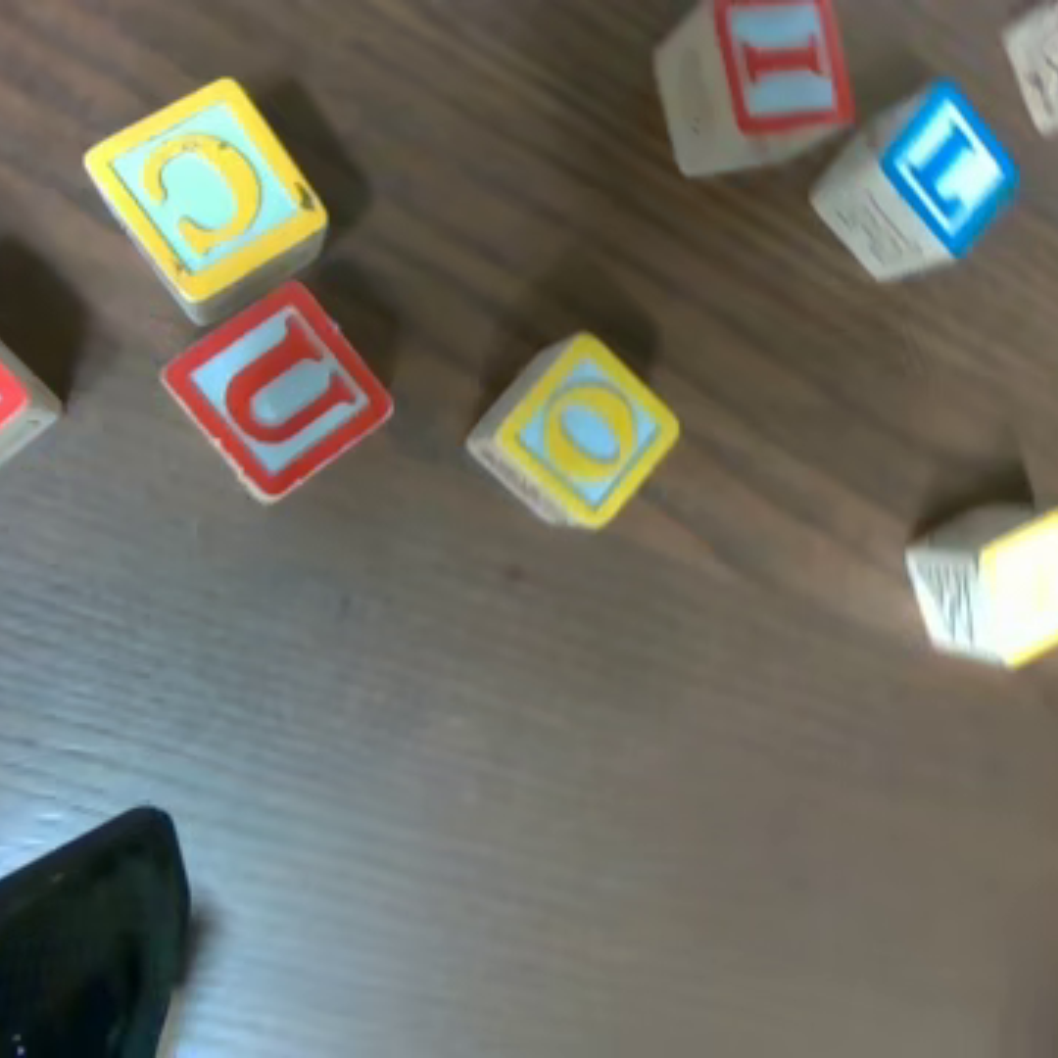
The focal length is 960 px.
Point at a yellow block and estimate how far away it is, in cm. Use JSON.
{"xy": [1041, 606], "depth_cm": 23.6}
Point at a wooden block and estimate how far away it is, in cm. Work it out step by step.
Pixel: (213, 201)
Edge pixels: (140, 247), (282, 148)
Apparent size = sqrt((282 - 140)^2 + (247 - 148)^2) = 173 px
Physical size ≈ 3.0 cm
Distance = focal length * physical size / apparent size = 960 * 3.0 / 173 = 16.6 cm
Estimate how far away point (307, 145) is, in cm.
20.0
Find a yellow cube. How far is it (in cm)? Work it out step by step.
Pixel: (577, 430)
Edge pixels: (518, 382), (635, 489)
Apparent size = sqrt((635 - 518)^2 + (489 - 382)^2) = 159 px
Physical size ≈ 3.2 cm
Distance = focal length * physical size / apparent size = 960 * 3.2 / 159 = 19.3 cm
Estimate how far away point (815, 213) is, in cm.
24.3
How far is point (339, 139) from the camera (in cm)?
20.2
